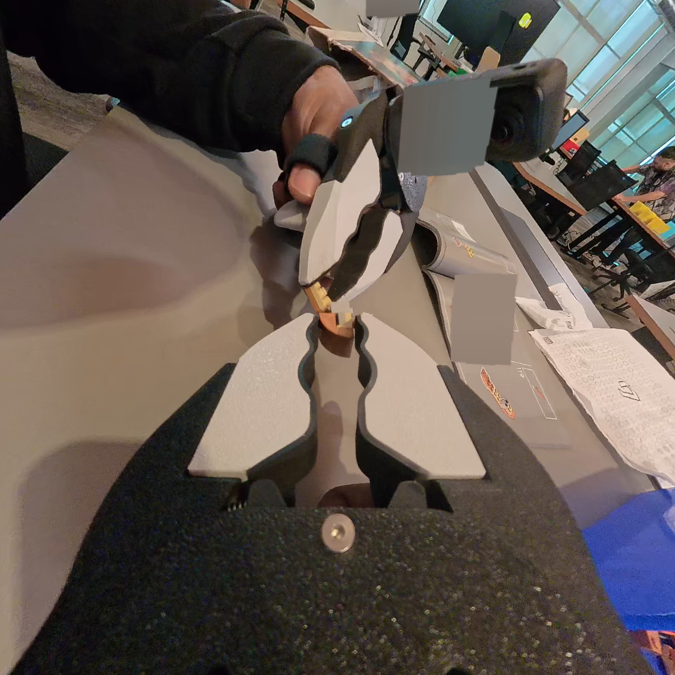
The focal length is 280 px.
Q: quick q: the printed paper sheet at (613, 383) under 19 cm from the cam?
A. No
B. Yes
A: A
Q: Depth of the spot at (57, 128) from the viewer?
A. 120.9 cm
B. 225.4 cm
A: A
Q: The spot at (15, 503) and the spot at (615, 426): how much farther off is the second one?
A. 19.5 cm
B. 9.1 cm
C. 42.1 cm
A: A
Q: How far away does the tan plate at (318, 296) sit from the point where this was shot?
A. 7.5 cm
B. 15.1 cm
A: B
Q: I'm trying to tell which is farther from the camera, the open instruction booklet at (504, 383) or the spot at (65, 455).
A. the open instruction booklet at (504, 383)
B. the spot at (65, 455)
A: A
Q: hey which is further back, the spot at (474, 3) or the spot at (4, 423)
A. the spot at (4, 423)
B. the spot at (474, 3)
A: B
